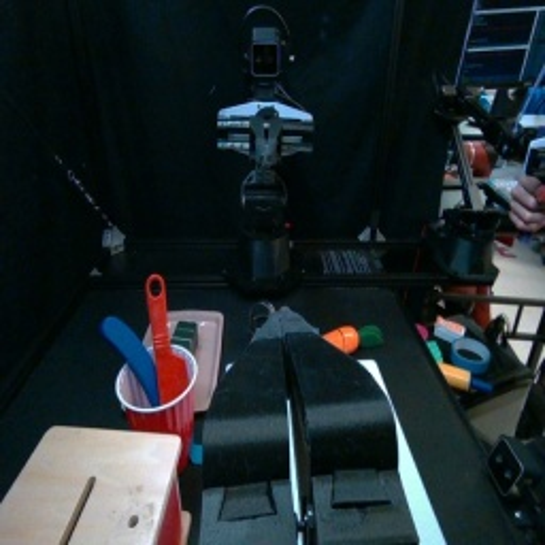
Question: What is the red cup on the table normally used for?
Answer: A cup of this kind is normally used for holding drinks.

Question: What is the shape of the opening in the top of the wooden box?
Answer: The main opening is a long, narrow slot.

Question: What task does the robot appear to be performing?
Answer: Manipulating items on a table

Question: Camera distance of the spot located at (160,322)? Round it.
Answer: Roughly 44 centimeters.

